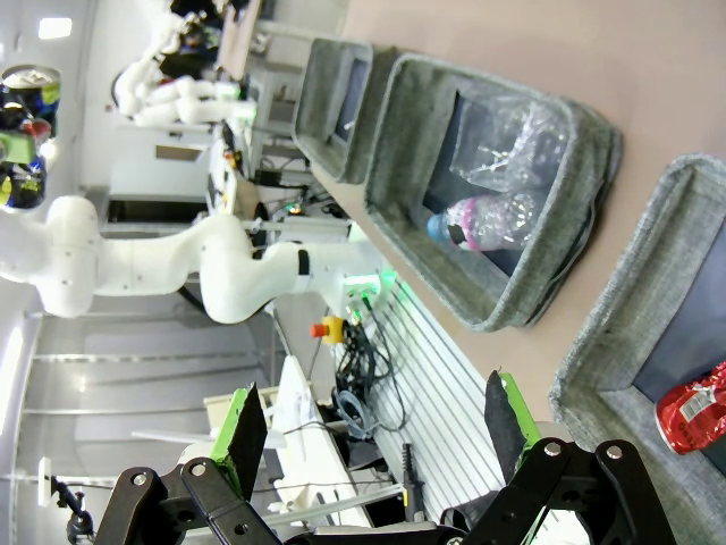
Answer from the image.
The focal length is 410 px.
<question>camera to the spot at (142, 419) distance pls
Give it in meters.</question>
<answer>2.907 meters</answer>
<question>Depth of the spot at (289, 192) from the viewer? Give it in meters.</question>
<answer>2.602 meters</answer>
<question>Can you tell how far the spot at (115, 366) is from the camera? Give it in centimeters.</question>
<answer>312.6 centimeters</answer>
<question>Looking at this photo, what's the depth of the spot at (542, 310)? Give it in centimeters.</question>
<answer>38.3 centimeters</answer>
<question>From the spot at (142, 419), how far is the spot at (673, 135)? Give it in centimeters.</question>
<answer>354.4 centimeters</answer>
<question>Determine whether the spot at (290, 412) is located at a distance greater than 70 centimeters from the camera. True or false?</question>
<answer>True</answer>
